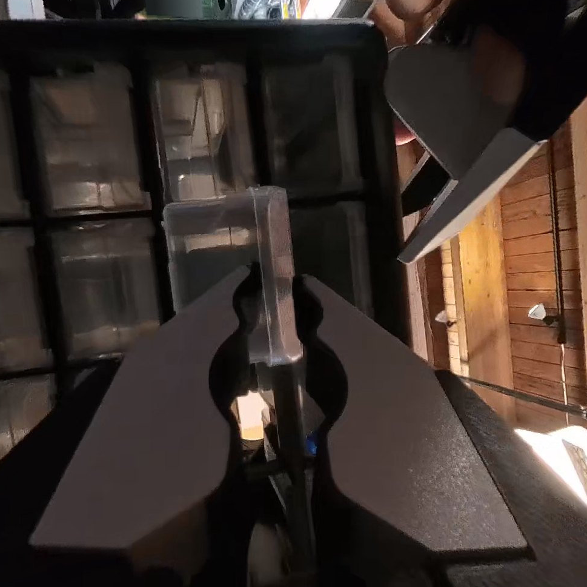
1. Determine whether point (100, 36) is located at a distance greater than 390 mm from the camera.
nope
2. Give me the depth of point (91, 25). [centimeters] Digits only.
18.7
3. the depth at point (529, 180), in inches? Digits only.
138.5
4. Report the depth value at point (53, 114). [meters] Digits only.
0.193
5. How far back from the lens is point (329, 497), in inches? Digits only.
2.8
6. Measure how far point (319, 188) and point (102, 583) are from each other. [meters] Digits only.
0.183
